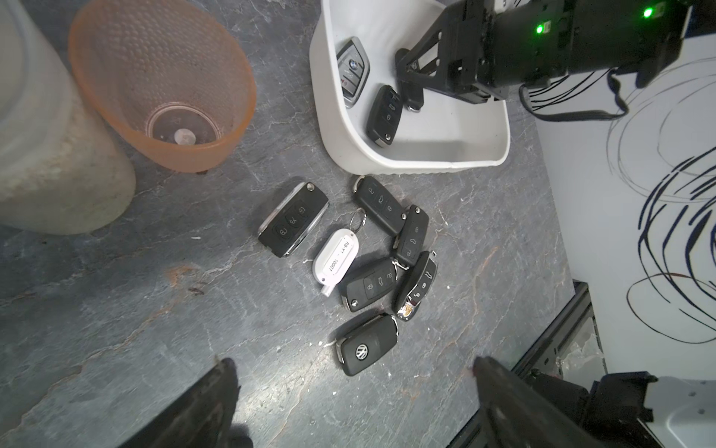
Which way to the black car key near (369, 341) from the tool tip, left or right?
right
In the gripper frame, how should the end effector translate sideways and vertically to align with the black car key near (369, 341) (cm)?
right: 1.4 cm / down: 10.7 cm
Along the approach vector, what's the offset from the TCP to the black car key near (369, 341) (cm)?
about 10.1 cm
